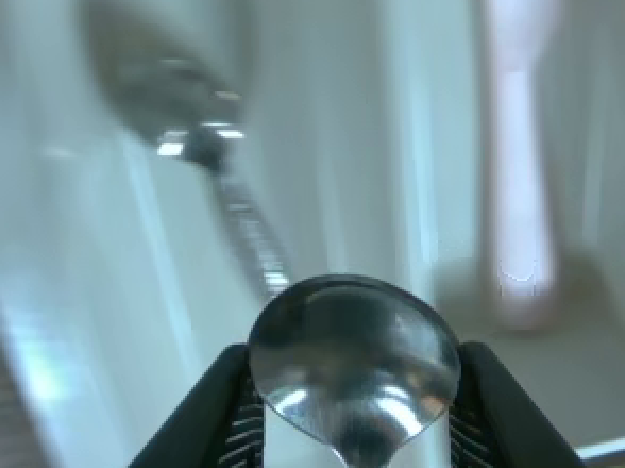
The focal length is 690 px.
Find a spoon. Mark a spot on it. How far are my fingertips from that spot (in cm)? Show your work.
Where the fingertips would meet: pixel (357, 379), depth: about 9.5 cm
Spoon: pixel (353, 360), depth: about 8.8 cm
Forward = object depth - fingertip depth = 8.8 - 9.5 = -0.7 cm
Right of the fingertips: about 0.0 cm
Down from the fingertips: about -0.5 cm
Distance = sqrt(forward^2 + right^2 + down^2) = sqrt((-0.7)^2 + 0.0^2 + (-0.5)^2) = 0.9 cm
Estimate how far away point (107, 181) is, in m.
0.19
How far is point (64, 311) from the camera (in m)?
0.18
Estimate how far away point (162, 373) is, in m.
0.22
